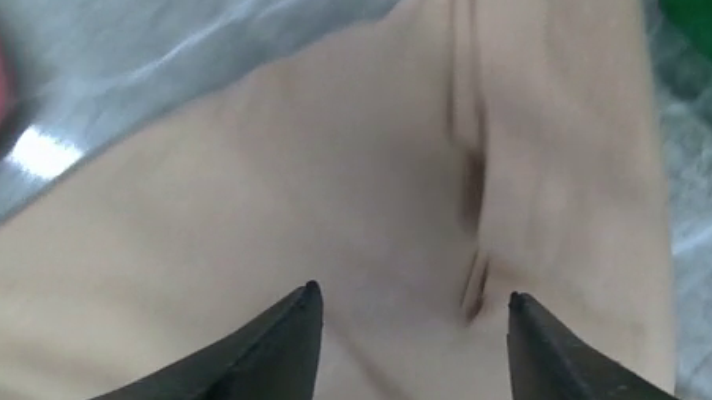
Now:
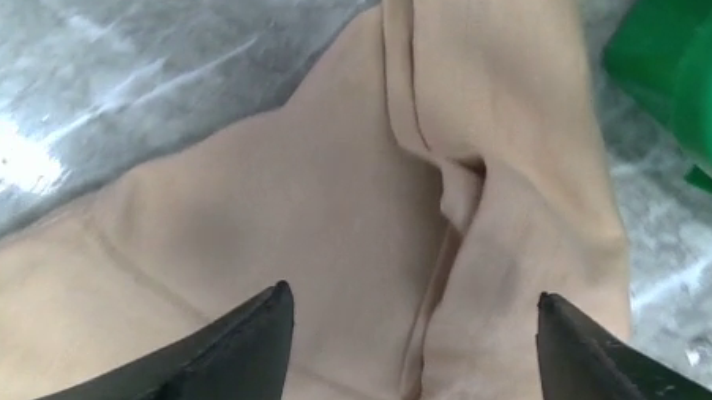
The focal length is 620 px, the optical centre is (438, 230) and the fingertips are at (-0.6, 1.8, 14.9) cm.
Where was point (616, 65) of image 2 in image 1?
[671, 5]
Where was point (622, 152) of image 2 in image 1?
[676, 91]
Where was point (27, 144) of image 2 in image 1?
[171, 45]
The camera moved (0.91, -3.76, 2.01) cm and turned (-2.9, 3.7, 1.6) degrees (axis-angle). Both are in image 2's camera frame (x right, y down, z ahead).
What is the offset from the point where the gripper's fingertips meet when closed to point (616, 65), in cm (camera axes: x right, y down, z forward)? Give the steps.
Match in image 1: (671, 5)
Lens distortion: small
Corrected for the turn = (671, 5) rotated by (2.9, -3.7, -1.6) degrees = (624, -32)
Disparity in y = -32 - 65 = -97 px
Pixels from centre = -32 - 230 = -262 px
Depth = (focal length · move down - pixels from centre · move ahead) / disparity = (620 · (-3.76) - (-262) · 2.01) / (-97) = (-2331.2 - (-526.62)) / (-97) = -1804.58 / (-97) = 18.6 cm
Right of the camera = (x - centre x) · depth / focal length = (616 - 438) · 18.6 / 620 = 5.3 cm
Down from the camera = (y - centre y) · depth / focal length = (65 - 230) · 18.6 / 620 = -5.0 cm
From the fingertips = (right, down, depth) - fingertips = (5.3, -5.0, 18.6) - (-0.6, 1.8, 14.9) = (5.9, -6.8, 3.7) cm
Is that point where the fingertips would close? no
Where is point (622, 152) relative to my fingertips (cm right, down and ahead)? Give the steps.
Match in image 1: (676, 91)
Lens distortion: small
Corrected for the turn = (676, 91) rotated by (2.9, -3.7, -1.6) degrees = (629, 55)
Disparity in y = 55 - 152 = -97 px
Pixels from centre = 55 - 230 = -175 px
Depth = (focal length · move down - pixels from centre · move ahead) / disparity = (620 · (-3.76) - (-175) · 2.01) / (-97) = (-2331.2 - (-351.75)) / (-97) = -1979.45 / (-97) = 20.4 cm
Right of the camera = (x - centre x) · depth / focal length = (622 - 438) · 20.4 / 620 = 6.1 cm
Down from the camera = (y - centre y) · depth / focal length = (152 - 230) · 20.4 / 620 = -2.6 cm
From the fingertips = (right, down, depth) - fingertips = (6.1, -2.6, 20.4) - (-0.6, 1.8, 14.9) = (6.7, -4.4, 5.5) cm
Is that point where the fingertips would close? no
